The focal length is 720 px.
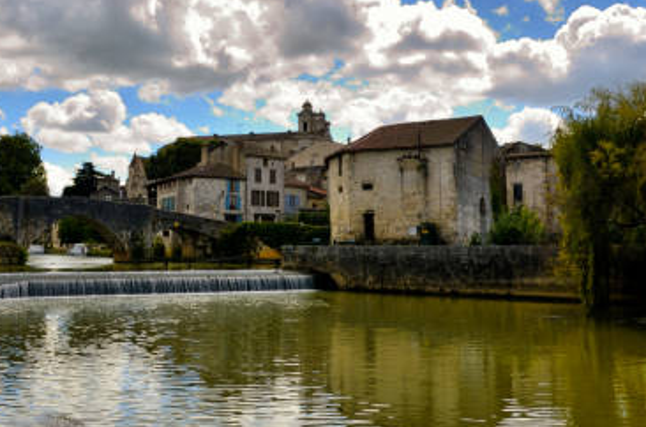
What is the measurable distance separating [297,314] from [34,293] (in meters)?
9.11

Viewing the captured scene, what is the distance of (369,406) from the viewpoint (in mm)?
8043

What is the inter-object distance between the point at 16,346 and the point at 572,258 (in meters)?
14.7

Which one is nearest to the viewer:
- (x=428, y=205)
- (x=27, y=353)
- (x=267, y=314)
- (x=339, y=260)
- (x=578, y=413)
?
(x=578, y=413)

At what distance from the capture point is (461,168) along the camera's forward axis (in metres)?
36.9

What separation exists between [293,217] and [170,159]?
20.4 meters

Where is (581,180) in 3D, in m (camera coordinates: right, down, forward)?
(6.78, -0.89, 19.60)

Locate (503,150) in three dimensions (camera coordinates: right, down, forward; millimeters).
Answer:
(11727, -4138, 47881)

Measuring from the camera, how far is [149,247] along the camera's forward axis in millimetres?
43823

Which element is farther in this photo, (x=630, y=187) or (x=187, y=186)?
(x=187, y=186)

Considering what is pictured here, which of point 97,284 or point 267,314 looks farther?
point 97,284

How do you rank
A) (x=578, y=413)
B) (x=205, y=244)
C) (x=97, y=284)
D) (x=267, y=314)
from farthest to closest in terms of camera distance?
(x=205, y=244), (x=97, y=284), (x=267, y=314), (x=578, y=413)

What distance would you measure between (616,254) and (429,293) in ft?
23.1

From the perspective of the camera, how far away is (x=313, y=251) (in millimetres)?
29083

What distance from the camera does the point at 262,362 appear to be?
10.8 meters

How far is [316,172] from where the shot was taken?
70730 mm

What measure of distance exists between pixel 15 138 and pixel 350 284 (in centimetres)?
4454

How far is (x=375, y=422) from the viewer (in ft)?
23.9

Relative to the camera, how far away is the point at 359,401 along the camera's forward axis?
8301 millimetres

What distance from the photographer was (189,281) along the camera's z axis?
24.8m

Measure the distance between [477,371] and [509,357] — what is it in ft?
5.50

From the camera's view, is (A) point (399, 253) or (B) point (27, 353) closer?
(B) point (27, 353)

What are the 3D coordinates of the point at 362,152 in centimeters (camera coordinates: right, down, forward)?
(205, -322, 3789)
